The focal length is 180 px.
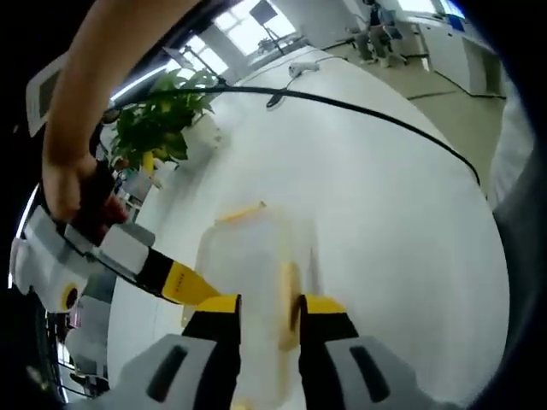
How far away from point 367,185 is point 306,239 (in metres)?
0.10

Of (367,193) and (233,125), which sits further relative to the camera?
(233,125)

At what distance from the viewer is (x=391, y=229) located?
0.500 feet

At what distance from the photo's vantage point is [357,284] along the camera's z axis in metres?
0.15

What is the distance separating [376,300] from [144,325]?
49.6cm

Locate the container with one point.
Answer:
[252,265]

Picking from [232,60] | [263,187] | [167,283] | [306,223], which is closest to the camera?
[167,283]

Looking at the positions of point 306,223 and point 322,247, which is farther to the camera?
point 306,223

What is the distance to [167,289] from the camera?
0.10 meters

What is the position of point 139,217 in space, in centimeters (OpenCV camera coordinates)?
(-70.2, 2.8, 78.3)

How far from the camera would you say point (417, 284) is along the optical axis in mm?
111

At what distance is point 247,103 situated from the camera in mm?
655

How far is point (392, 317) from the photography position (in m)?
0.11

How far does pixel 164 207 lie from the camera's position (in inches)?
22.14

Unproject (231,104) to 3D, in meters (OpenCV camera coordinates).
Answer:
(-0.214, -0.584, 0.838)

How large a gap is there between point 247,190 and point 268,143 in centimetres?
12.3

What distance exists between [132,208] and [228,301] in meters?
3.15

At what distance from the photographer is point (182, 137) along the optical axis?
16.42 inches
